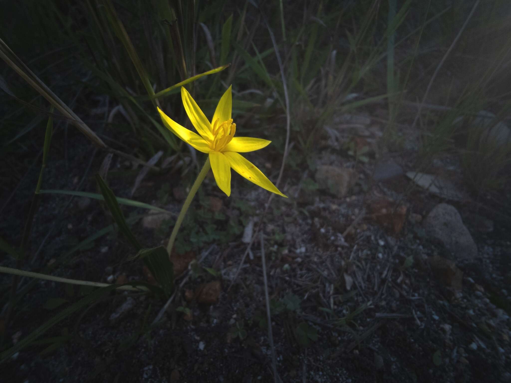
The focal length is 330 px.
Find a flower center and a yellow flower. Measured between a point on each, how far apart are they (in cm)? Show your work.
Flower center: at (221, 134), depth ≈ 10.1 cm
Yellow flower: at (220, 142), depth ≈ 10.0 cm
Offset across the image ≈ 0.2 cm
Depth offset = 10.1 - 10.0 = 0.1 cm
Total distance = sqrt(offset across the image^2 + depth offset^2) = sqrt(0.2^2 + 0.1^2) = 0.2 cm
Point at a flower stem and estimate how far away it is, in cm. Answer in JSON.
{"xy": [188, 204], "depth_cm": 10.4}
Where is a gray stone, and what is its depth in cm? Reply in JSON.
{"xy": [450, 231], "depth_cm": 15.6}
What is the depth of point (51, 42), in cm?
19.2
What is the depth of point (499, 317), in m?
0.13
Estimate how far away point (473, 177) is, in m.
0.18
